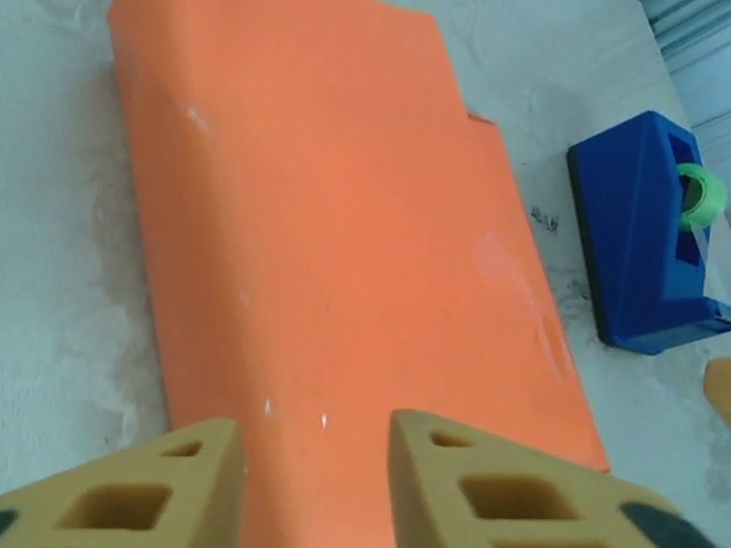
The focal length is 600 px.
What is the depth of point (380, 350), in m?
0.189
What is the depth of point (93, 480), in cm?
7.2
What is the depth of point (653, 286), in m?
0.372
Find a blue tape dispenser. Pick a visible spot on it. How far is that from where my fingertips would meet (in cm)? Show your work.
Where the fingertips would meet: pixel (311, 439), depth ≈ 9.4 cm
Blue tape dispenser: pixel (649, 234), depth ≈ 38.2 cm
Forward = object depth − fingertip depth = 38.2 − 9.4 = 28.8 cm
Right of the fingertips ≈ 22.1 cm
Down from the fingertips ≈ -2.6 cm
Straight-line distance = √(forward² + right² + down²) = √(28.8² + 22.1² + (-2.6)²) = 36.4 cm
